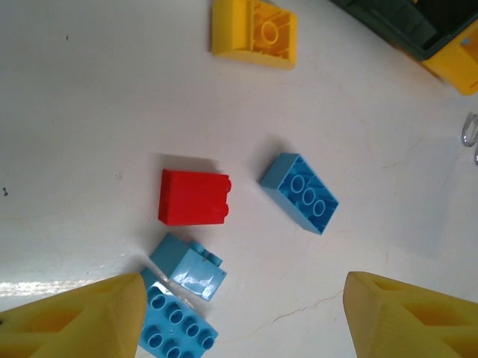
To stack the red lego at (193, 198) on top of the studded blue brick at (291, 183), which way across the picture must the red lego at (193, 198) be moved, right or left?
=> right
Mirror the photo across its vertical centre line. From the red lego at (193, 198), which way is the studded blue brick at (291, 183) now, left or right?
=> left
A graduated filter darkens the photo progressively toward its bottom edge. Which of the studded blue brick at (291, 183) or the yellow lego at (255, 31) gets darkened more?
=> the studded blue brick
